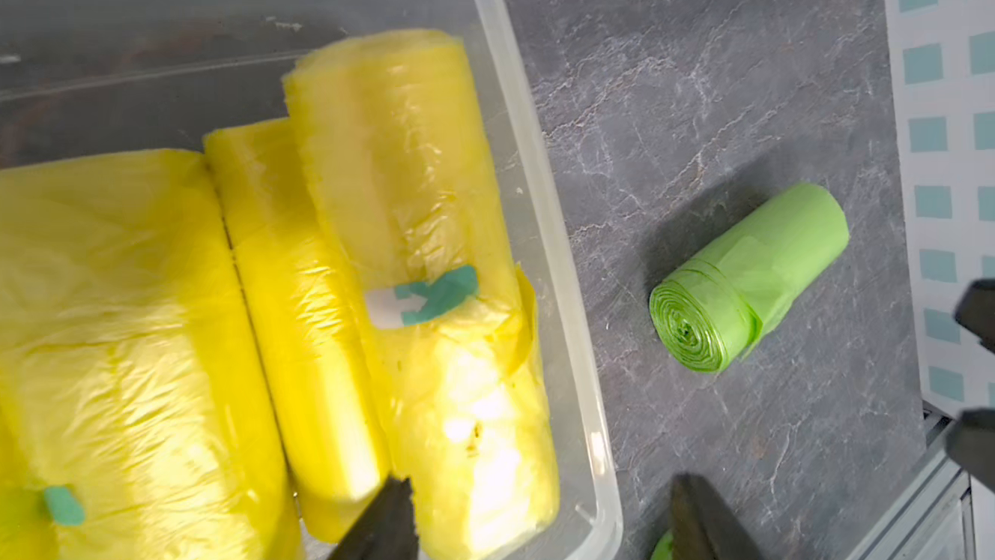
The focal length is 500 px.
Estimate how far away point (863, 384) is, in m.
0.407
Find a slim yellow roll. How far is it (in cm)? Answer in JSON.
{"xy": [302, 297], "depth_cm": 14.8}
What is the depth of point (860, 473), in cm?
41.3
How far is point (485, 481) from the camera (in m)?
0.142
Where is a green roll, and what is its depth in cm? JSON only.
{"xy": [727, 297], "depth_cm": 25.1}
